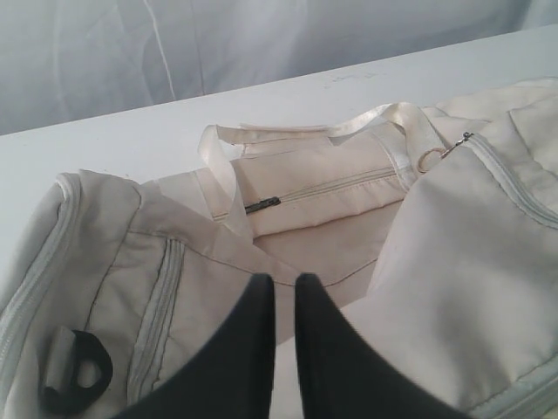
Along the direction of approach, how far does the cream duffel bag at [331, 187] lie ahead of the tips?
~32.7 cm
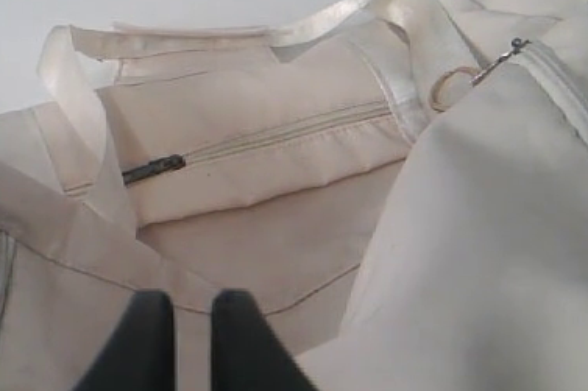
Along the direction of approach, how far does the inner zip pocket at [152, 170] lie ahead of the tips?
~30.4 cm
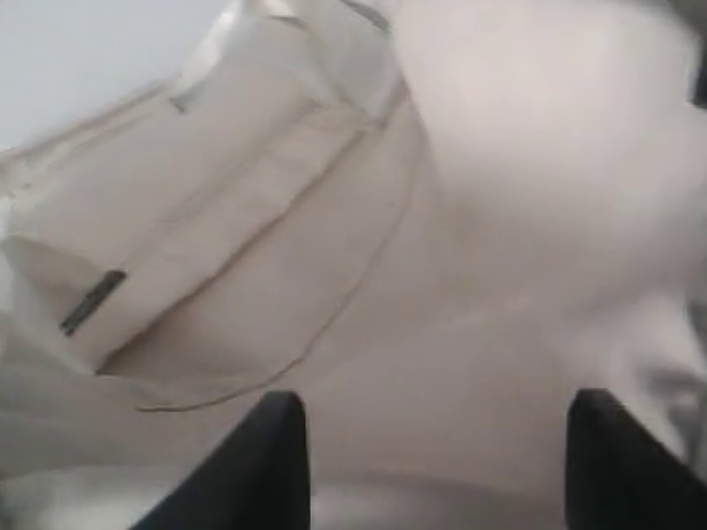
Along the direction of approach, how far does the cream duffel bag at [527, 198] lie ahead of the tips?
~20.7 cm
